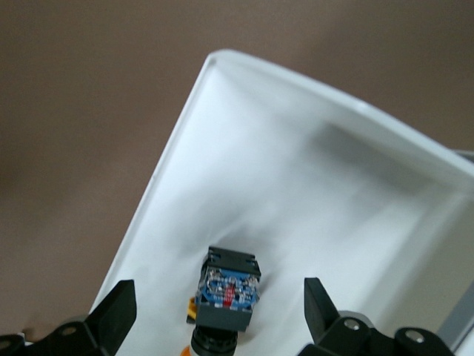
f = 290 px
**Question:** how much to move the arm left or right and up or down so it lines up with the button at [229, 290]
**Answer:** right by 0.005 metres, down by 0.007 metres

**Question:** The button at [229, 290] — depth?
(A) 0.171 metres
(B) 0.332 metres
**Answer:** (A) 0.171 metres

